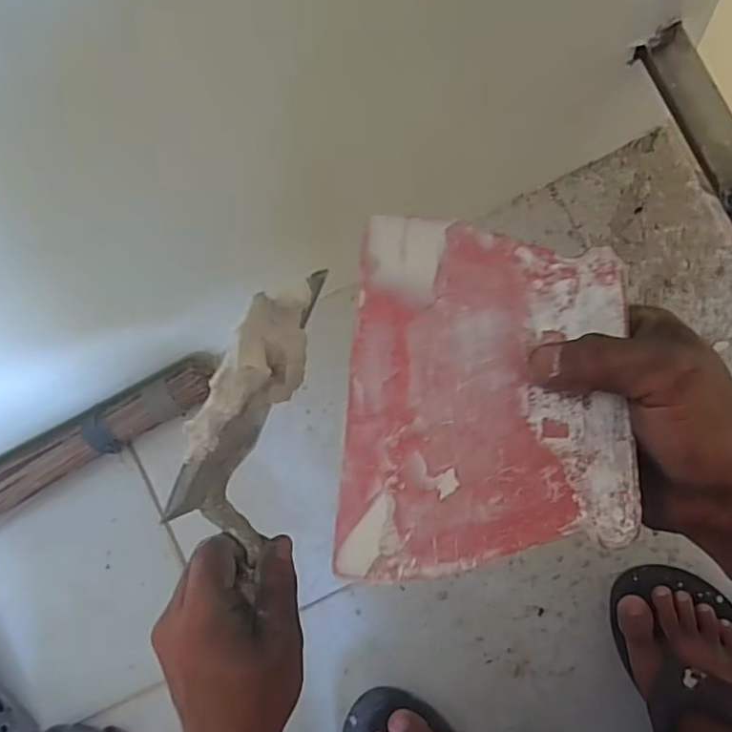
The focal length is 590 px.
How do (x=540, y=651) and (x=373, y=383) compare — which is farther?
(x=540, y=651)

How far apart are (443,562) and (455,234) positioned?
155 millimetres

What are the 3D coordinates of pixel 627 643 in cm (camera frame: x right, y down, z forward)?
(23.7, 25.1, 47.9)

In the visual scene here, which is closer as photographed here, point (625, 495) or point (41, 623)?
point (625, 495)

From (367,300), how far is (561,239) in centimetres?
37.0

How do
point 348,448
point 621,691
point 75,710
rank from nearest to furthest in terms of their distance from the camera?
point 348,448, point 621,691, point 75,710

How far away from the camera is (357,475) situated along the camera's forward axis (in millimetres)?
246

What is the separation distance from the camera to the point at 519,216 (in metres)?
0.595

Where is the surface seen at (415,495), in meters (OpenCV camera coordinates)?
(0.022, 0.054, 0.239)

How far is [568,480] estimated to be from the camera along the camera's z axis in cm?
23.2

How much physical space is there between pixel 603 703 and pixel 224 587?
15.35 inches

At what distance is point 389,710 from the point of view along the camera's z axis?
519 millimetres

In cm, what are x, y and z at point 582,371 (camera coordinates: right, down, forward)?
(9.0, 0.3, 23.4)

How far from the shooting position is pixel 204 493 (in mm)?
341

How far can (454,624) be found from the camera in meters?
0.540

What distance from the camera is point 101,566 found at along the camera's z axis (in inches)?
24.83

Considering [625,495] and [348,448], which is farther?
[348,448]

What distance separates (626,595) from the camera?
491 millimetres

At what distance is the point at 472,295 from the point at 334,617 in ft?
1.349

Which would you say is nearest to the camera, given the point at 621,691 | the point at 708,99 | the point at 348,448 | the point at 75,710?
the point at 348,448

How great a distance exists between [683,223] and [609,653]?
1.377 feet

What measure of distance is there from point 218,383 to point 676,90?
0.390m

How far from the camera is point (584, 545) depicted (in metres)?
0.524
